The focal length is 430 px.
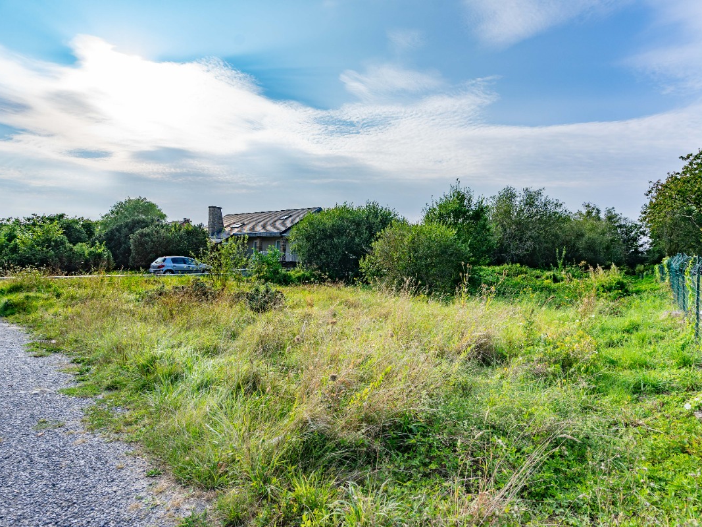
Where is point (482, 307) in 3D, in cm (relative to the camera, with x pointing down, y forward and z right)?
(76, 746, 230)

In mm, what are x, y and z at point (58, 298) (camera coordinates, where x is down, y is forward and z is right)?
(888, 11167, -7500)

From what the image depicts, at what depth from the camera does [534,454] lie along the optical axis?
9.89ft

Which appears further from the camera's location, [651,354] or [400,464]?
[651,354]

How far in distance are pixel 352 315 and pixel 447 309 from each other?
186 centimetres

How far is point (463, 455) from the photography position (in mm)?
3114

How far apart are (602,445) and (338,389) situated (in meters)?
2.21

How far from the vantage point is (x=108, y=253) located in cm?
2498

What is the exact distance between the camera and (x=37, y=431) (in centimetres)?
402

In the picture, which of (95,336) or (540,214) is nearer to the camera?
(95,336)

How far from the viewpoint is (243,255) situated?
41.3 ft

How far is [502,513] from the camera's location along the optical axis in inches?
95.7

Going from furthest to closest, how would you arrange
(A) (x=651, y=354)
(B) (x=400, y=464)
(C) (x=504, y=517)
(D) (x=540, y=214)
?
1. (D) (x=540, y=214)
2. (A) (x=651, y=354)
3. (B) (x=400, y=464)
4. (C) (x=504, y=517)

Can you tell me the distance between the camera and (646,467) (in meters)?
3.14

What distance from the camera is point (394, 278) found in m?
14.1

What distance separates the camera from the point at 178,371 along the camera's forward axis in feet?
16.8

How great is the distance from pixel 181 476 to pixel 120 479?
1.49 feet

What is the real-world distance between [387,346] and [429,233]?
10062mm

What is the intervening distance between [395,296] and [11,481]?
7.14 meters

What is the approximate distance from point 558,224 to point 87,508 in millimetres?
33468

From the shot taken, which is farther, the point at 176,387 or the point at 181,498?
the point at 176,387

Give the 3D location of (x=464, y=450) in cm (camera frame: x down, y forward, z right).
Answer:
(147, 338, 90)

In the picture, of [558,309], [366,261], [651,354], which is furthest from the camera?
[366,261]
